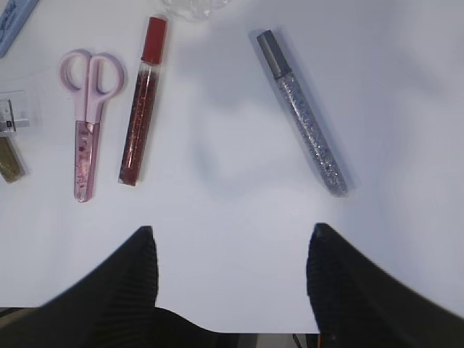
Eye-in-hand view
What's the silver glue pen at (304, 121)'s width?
1.3 cm.
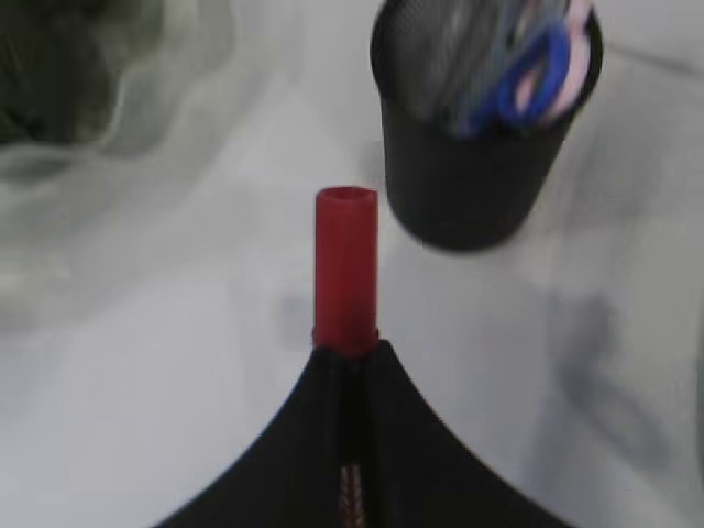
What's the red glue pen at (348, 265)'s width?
1.2 cm.
